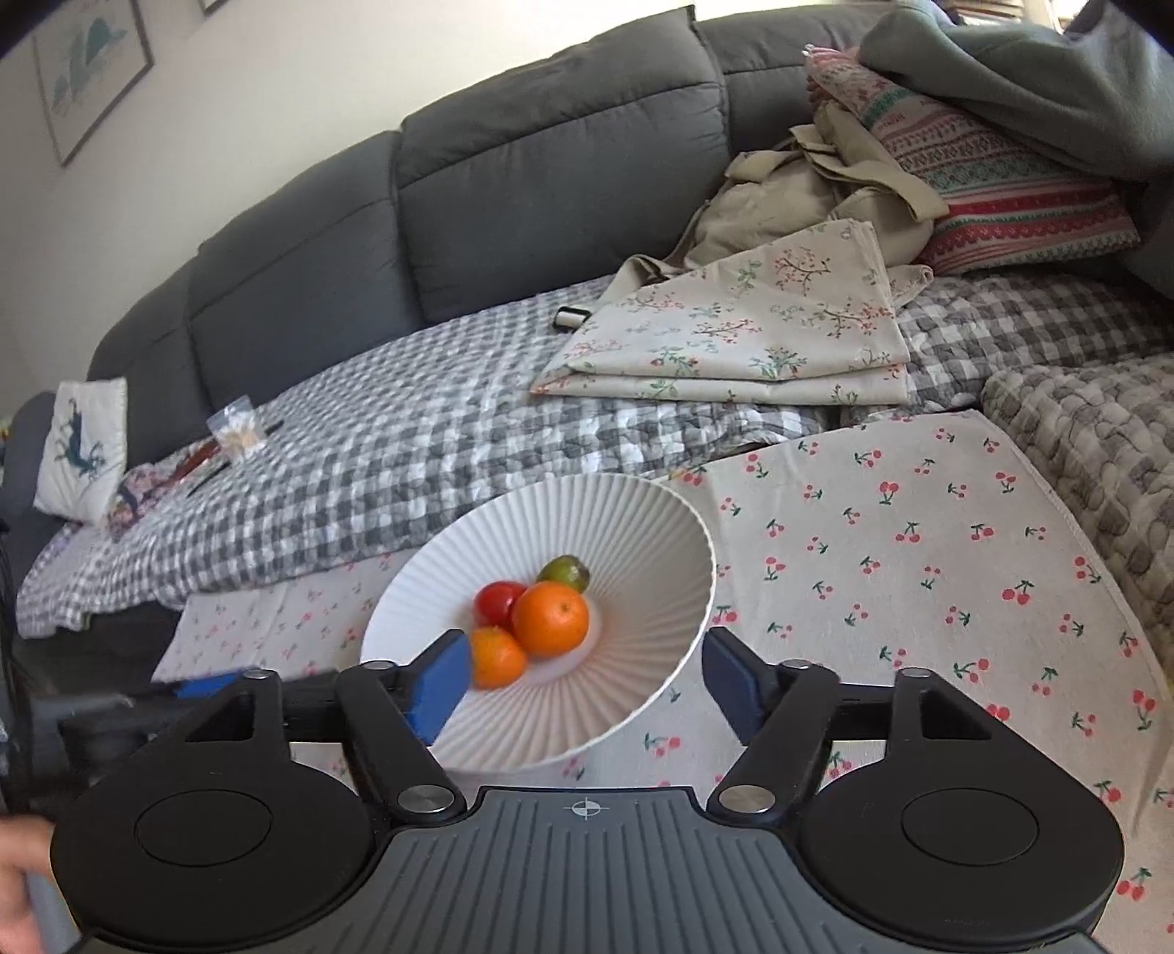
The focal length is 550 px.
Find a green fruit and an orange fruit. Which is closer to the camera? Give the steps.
Green fruit: at (564, 568), depth ≈ 32.5 cm
Orange fruit: at (552, 617), depth ≈ 28.9 cm
Comparison: 28.9 < 32.5
Answer: orange fruit
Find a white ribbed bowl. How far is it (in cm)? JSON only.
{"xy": [646, 548], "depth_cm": 32.0}
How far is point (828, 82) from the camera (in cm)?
46.7
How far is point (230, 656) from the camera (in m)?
0.423
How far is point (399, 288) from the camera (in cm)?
89.3
